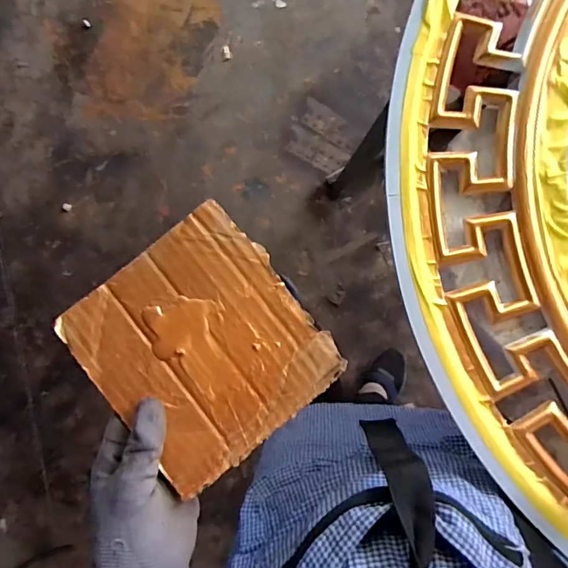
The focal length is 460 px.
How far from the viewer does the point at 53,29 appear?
66.37 inches

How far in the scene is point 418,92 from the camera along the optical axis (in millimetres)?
387

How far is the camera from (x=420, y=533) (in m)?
0.306

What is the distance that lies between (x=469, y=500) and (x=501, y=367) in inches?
4.21

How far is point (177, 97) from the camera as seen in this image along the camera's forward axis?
143.6 cm

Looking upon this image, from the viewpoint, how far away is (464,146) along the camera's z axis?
1.295ft

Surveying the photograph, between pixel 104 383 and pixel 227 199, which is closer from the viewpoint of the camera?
pixel 104 383

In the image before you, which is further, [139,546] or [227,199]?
[227,199]

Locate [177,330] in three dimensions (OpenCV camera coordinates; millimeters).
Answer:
(-78, 34, 335)

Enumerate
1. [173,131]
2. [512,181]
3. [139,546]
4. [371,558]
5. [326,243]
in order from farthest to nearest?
[173,131] → [326,243] → [512,181] → [371,558] → [139,546]

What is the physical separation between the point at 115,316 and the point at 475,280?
0.291 m

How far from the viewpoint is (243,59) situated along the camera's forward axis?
1387 mm

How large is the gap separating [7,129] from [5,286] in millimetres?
595

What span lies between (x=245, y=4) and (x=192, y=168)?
1.689 feet

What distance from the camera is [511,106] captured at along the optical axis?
0.378 metres

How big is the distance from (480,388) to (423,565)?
142mm

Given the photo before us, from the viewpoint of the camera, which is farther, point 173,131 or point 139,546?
point 173,131

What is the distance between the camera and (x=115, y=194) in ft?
4.843

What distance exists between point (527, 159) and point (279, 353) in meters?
0.256

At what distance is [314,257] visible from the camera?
125.9cm

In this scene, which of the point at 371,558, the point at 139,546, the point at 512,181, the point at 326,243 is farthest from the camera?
the point at 326,243

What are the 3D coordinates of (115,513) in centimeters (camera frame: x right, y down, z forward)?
(-10.3, 14.1, 28.3)

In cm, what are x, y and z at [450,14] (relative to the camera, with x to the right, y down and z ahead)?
(13.9, -22.5, 38.6)
